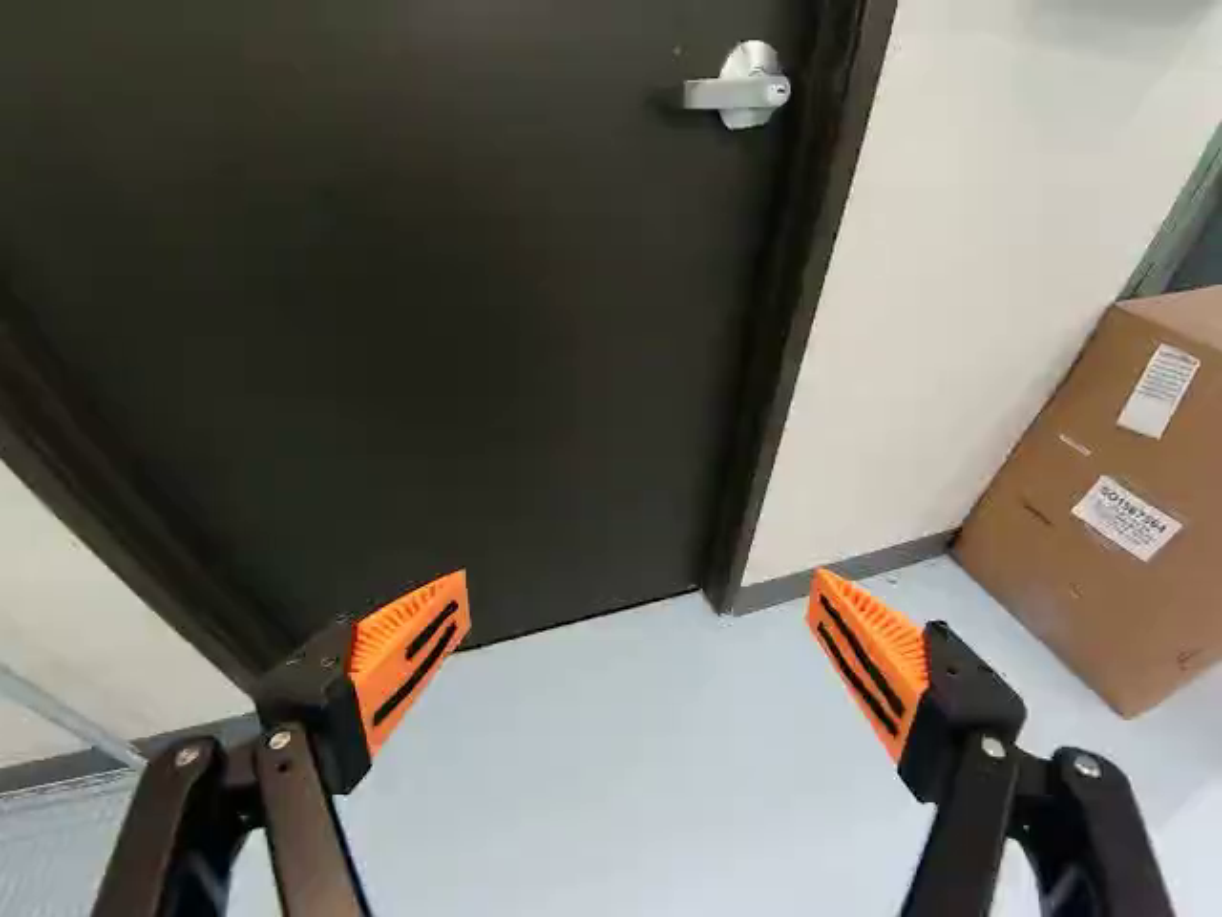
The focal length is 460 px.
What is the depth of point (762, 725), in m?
0.91
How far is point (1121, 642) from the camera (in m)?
0.89
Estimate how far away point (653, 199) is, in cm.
57.4
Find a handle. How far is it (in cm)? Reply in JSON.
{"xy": [741, 88], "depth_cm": 47.1}
